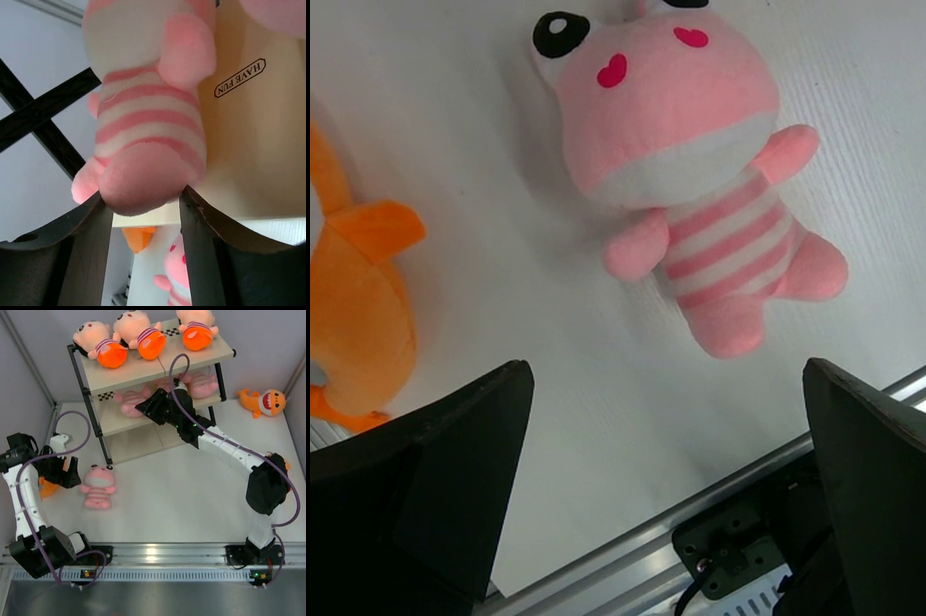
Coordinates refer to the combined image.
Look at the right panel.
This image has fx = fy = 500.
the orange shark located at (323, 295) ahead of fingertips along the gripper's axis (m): 0.073
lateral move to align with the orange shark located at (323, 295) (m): left by 0.162
